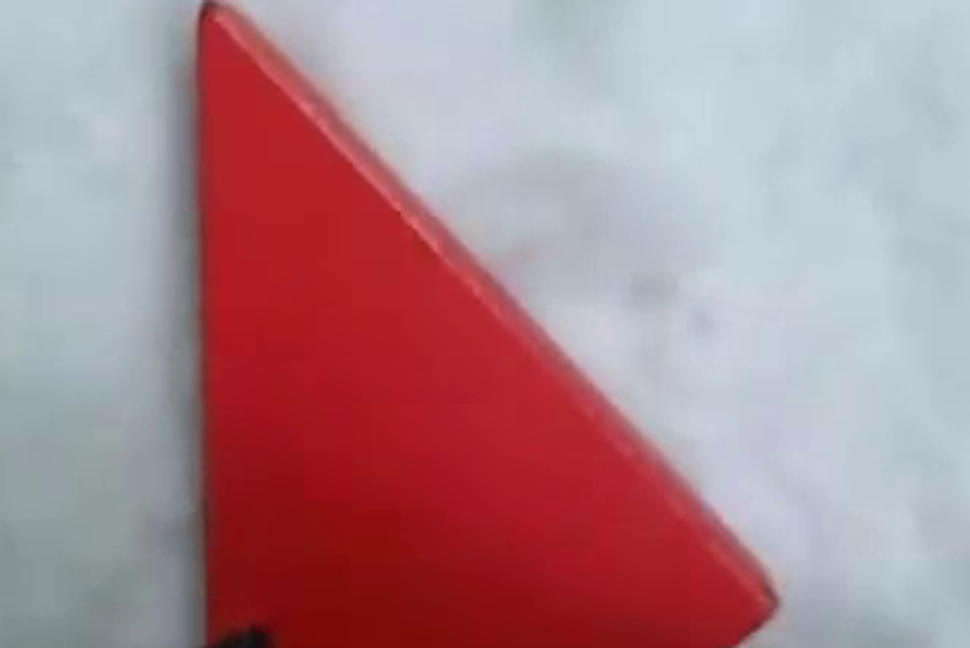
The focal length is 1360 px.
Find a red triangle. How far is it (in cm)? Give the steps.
Position in the image: (480, 574)
Endpoints: (205, 512), (696, 502)
Apparent size = √((696 - 205)² + (512 - 502)²) = 491 px
Physical size ≈ 4.5 cm
Distance = focal length × physical size / apparent size = 1360 × 4.5 / 491 = 12.5 cm
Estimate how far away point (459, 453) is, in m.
0.124
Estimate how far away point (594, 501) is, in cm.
12.2
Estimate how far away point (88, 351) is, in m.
0.125
